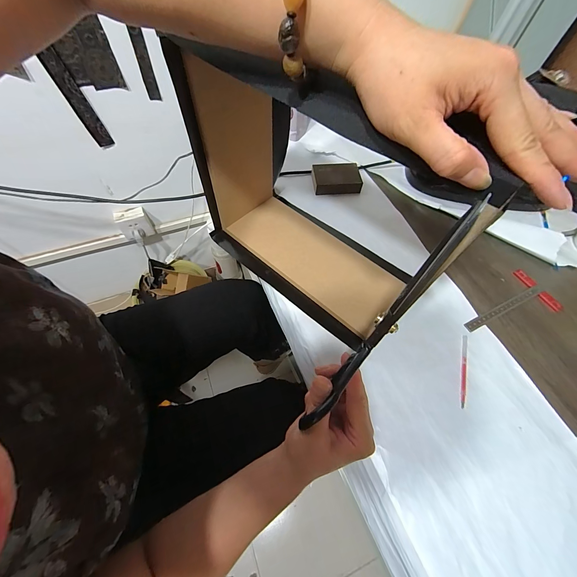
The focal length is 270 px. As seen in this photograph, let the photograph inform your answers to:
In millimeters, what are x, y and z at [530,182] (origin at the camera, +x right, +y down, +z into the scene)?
(142, -62, 160)

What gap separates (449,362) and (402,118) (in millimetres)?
351

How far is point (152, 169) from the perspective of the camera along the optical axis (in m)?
0.770

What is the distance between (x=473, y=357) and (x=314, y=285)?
255mm

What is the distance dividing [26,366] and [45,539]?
0.113m

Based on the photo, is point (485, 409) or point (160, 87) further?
point (160, 87)

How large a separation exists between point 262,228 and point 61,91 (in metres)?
0.536

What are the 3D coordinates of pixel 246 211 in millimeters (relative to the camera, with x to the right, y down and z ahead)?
(-79, -144, 510)

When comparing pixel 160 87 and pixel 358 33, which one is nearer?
pixel 358 33

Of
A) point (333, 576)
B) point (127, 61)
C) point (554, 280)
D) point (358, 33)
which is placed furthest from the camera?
point (333, 576)

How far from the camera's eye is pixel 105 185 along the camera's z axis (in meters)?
0.761

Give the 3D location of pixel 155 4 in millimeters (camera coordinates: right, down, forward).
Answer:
(-90, -193, 185)

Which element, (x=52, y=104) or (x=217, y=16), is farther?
(x=52, y=104)

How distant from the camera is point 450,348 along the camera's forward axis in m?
0.403

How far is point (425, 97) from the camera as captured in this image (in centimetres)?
15.3

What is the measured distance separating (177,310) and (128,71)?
53.1cm

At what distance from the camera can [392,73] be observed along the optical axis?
0.520 feet

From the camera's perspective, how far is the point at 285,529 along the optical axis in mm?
879

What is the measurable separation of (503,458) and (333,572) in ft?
2.597

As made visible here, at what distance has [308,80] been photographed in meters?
0.214

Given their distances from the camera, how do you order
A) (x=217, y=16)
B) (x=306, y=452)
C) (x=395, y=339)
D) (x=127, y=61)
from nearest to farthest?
(x=217, y=16) → (x=306, y=452) → (x=395, y=339) → (x=127, y=61)

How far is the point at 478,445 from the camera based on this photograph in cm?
33.7

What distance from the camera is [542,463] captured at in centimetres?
32.8
